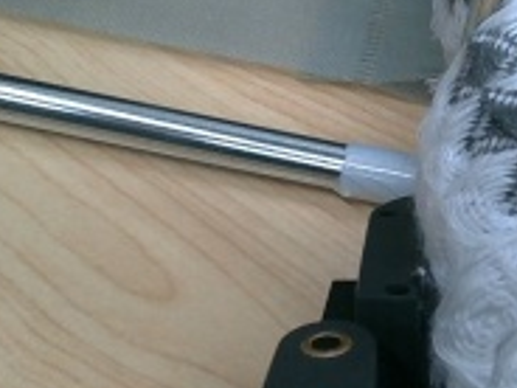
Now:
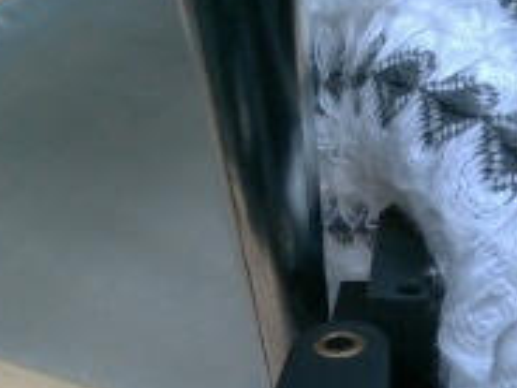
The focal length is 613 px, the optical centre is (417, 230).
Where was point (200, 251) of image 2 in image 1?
[244, 55]
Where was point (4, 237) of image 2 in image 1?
out of view
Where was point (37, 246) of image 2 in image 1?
[8, 13]
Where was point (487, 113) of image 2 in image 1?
moved
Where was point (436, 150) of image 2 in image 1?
moved
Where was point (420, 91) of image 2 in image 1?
moved
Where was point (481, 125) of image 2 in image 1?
moved
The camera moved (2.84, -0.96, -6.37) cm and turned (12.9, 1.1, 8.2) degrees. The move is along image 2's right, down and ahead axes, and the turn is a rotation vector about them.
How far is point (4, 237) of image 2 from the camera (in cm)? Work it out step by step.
Match in image 1: out of view, so can't triangulate
Depth by eye ≈ 21.4 cm
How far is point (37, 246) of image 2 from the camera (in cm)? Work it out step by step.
Match in image 1: (8, 13)
Lens distortion: small
Without the rotation = (8, 13) rotated by (-12.9, -1.1, -8.2) degrees = (-8, 215)
Shift in x = -8 − 37 = -45 px
Pixels from centre = -8 − 417 = -425 px
Depth = (focal length × move right − pixels from centre × move ahead) ÷ shift = (613 × 2.84 − (-425) × (-6.37)) ÷ (-45) = (1740.92 − 2707.25) ÷ (-45) = -966.33 ÷ (-45) = 21.5 cm
